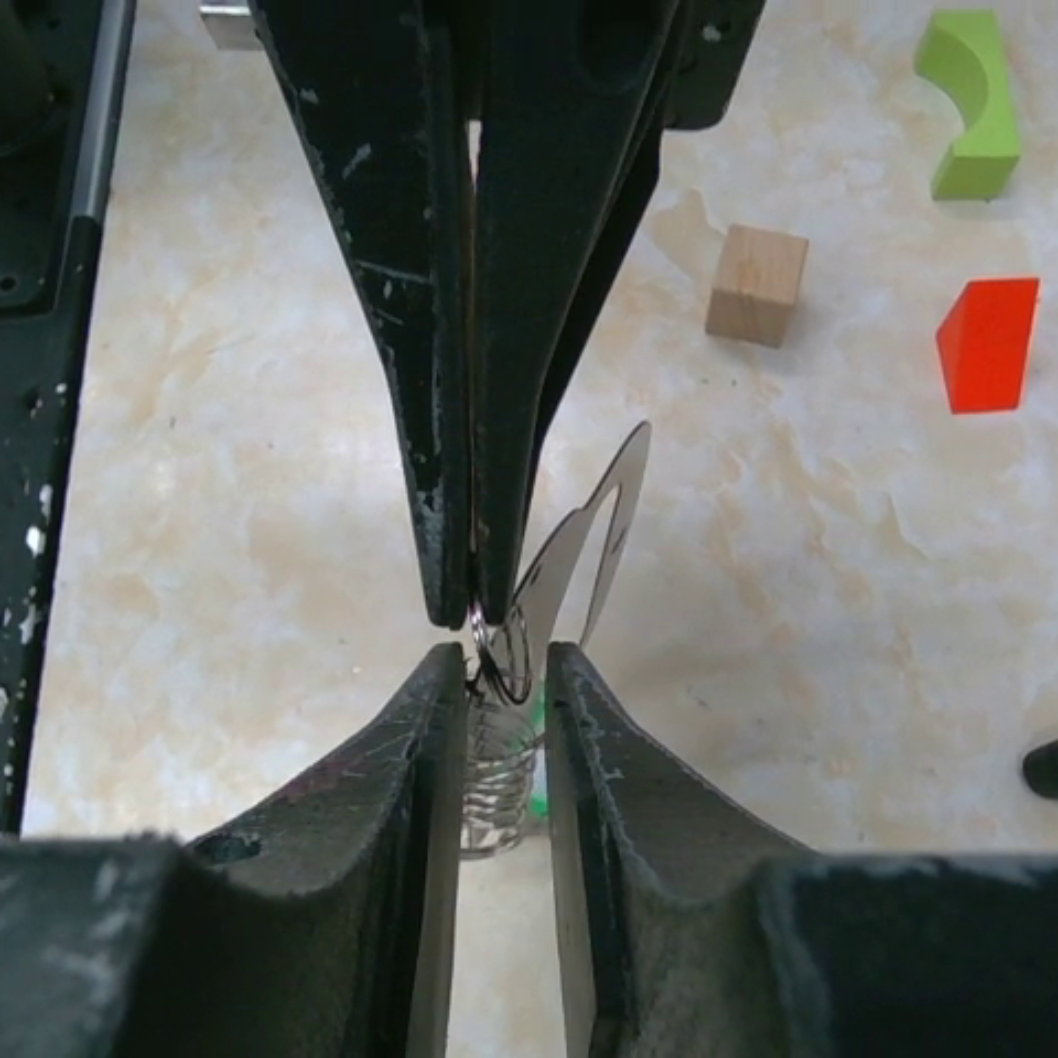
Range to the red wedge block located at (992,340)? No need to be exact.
From where the picture was taken, the red wedge block located at (992,340) is about 34 cm away.
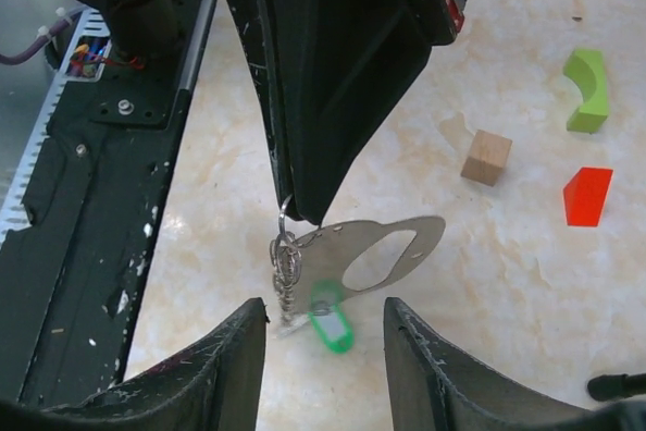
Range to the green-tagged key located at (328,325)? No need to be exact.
From where the picture was taken, the green-tagged key located at (328,325) is about 35 cm away.
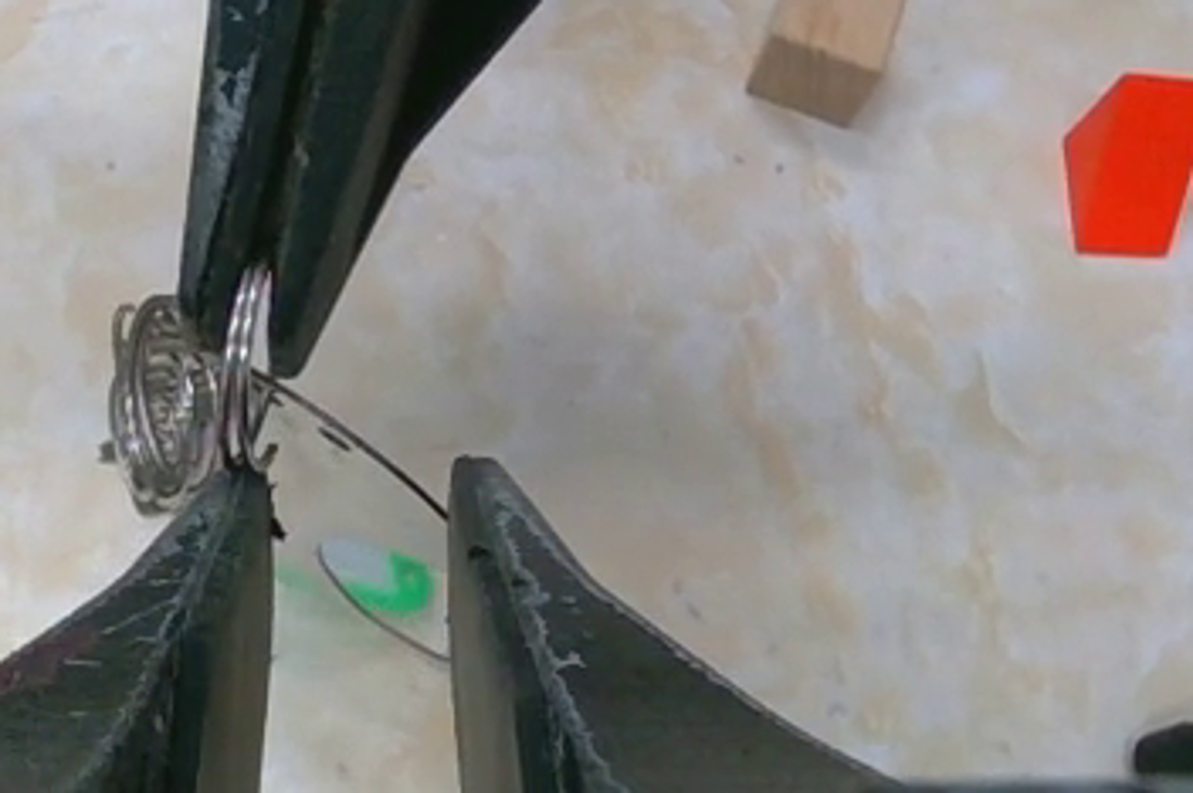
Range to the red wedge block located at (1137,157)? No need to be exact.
From where the picture was taken, the red wedge block located at (1137,157) is about 38 cm away.
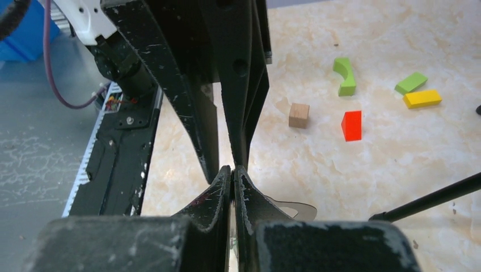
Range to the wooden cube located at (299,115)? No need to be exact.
From where the picture was taken, the wooden cube located at (299,115) is about 40 cm away.
